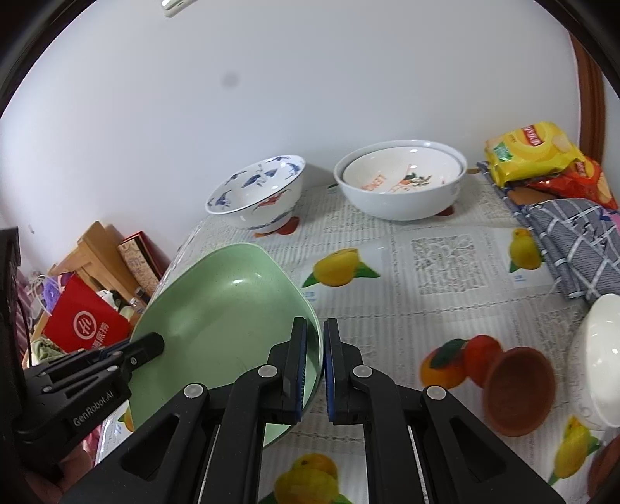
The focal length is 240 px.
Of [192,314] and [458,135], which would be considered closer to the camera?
[192,314]

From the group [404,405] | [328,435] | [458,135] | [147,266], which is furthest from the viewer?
[147,266]

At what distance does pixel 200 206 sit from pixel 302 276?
15.57 inches

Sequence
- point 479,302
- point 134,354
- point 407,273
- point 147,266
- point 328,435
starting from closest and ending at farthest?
point 134,354, point 328,435, point 479,302, point 407,273, point 147,266

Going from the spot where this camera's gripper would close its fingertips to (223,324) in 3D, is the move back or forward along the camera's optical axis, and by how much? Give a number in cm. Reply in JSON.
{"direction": "forward", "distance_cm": 2.4}

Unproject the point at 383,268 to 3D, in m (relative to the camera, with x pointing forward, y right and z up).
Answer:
(0.264, 0.077, -0.005)

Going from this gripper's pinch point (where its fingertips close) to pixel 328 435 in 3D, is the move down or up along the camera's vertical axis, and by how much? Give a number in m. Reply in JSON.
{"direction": "down", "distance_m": 0.104}

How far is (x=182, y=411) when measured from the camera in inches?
2.09

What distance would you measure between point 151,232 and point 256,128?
0.49 m

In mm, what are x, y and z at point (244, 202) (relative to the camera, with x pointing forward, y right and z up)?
(435, -136, 120)

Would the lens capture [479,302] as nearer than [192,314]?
No

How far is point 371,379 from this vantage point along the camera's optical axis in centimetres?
7.2

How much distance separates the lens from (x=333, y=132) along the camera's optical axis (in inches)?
15.16

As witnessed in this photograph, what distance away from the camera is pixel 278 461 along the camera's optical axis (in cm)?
15.2

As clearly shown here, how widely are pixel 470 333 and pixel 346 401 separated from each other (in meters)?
0.18

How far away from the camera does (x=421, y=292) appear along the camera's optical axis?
0.755 feet

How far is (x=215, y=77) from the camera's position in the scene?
31.8 centimetres

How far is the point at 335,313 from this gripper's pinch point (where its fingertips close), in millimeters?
119

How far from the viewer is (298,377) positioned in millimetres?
78

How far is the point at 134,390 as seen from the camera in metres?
0.12

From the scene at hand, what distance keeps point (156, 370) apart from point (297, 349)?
5.11 inches

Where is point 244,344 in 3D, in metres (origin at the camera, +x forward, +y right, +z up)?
(0.140, -0.044, -0.050)

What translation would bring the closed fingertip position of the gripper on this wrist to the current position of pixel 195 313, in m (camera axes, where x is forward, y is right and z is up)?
(0.034, -0.091, -0.001)

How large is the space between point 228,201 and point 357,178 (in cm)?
23.5

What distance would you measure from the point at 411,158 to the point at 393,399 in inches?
15.62

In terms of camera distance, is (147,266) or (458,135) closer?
(458,135)

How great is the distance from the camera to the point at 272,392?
71 millimetres
